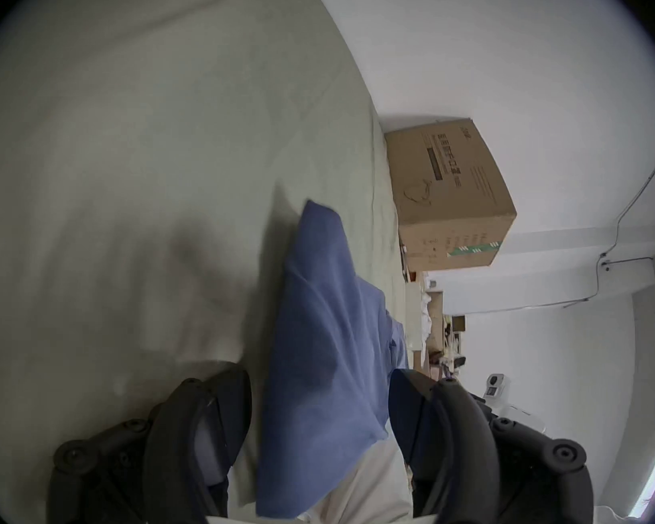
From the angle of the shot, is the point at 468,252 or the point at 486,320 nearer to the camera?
the point at 468,252

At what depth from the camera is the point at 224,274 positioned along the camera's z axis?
91 millimetres

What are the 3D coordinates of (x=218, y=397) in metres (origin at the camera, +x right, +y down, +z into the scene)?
(-0.041, 0.051, 0.069)

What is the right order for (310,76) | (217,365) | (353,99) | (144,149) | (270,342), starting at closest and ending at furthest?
(144,149) → (217,365) → (270,342) → (310,76) → (353,99)

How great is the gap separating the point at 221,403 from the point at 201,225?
0.233 ft

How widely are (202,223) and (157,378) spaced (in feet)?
0.199

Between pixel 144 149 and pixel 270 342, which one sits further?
pixel 270 342

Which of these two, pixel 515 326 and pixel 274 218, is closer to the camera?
pixel 274 218

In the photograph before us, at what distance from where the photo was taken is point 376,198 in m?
0.451

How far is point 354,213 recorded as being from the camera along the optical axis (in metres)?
0.286

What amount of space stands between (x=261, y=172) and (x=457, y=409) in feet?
0.472

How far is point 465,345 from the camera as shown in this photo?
2.831m

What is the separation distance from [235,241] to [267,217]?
1.15 inches

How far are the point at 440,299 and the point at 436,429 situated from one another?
1949 mm

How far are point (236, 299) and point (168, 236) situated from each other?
4.2 cm

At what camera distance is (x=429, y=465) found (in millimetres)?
57

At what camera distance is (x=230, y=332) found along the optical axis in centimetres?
9.1

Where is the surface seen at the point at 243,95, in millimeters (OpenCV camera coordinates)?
(-49, -100, 107)

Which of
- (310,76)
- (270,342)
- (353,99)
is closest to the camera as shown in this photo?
(270,342)

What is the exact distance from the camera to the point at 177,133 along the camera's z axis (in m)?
0.070

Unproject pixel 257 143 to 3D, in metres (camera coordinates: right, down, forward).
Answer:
(-0.040, -0.070, 0.119)

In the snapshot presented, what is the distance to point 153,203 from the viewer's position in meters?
0.062

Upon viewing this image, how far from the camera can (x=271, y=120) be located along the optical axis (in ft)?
0.438
